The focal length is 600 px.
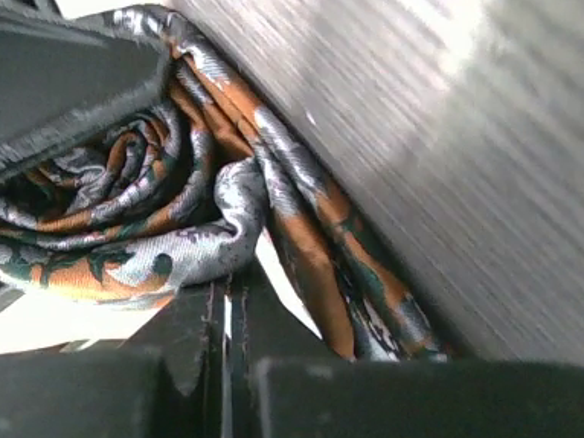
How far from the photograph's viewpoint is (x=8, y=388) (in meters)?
0.033

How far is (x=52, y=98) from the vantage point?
11.2cm

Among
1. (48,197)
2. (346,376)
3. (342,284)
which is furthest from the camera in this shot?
(48,197)

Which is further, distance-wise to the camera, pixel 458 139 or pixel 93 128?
pixel 93 128

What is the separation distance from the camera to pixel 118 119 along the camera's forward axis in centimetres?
11.8

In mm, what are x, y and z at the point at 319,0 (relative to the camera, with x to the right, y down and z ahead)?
(3, -27, 72)

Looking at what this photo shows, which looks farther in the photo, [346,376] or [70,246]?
[70,246]

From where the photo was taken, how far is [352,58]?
0.075 metres

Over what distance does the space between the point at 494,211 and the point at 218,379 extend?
0.037 metres

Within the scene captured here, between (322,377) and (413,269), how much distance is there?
0.070 meters

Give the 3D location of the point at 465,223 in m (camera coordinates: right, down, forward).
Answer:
(0.022, 0.001, 0.077)

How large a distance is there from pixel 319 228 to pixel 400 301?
0.064ft

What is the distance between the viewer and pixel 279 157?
109 mm

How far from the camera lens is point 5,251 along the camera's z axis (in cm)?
12.5

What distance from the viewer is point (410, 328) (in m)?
0.101

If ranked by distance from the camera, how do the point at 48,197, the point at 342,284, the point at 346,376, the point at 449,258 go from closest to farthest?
the point at 346,376 < the point at 449,258 < the point at 342,284 < the point at 48,197

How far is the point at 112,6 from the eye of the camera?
176 millimetres

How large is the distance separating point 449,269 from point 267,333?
29mm

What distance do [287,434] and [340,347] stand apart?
0.259 feet

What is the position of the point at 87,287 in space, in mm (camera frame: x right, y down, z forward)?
(-41, 14, 118)

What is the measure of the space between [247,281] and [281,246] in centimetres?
1.1

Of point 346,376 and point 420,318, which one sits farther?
point 420,318

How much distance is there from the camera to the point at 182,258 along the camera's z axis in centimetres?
11.4
